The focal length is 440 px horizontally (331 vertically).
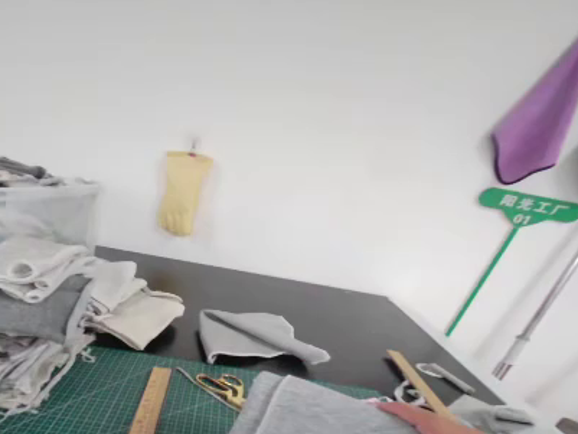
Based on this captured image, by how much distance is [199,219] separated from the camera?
144.5cm

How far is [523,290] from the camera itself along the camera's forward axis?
5.143 feet

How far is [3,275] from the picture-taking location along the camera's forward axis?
16.85 inches

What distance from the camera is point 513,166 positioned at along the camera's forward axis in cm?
144.6

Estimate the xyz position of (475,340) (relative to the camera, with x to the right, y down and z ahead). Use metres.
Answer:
(0.650, 0.570, 1.552)

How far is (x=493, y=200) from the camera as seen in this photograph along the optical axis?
59.63 inches

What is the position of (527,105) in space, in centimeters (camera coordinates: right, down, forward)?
(61.1, -35.2, 143.2)

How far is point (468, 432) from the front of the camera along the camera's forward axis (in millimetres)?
303

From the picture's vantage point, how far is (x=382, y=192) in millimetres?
1564

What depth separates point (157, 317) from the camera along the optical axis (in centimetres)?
72.3

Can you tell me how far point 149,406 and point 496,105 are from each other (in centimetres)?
141.0

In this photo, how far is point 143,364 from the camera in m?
0.594

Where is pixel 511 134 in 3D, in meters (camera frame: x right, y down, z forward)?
(0.589, -0.265, 1.439)
